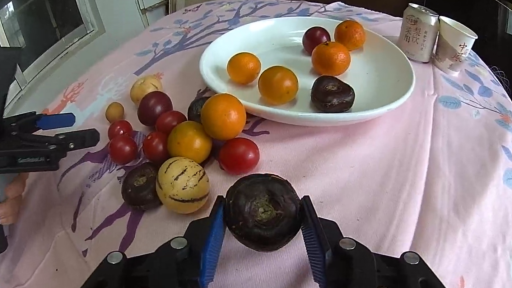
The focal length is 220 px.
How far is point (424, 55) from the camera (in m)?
0.263
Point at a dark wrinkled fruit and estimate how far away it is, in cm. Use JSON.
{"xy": [261, 214], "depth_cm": 10.5}
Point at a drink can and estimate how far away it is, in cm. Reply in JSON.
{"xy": [419, 29], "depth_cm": 23.9}
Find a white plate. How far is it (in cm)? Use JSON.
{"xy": [379, 73], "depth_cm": 24.0}
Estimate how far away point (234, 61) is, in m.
0.222
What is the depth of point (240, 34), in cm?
29.9
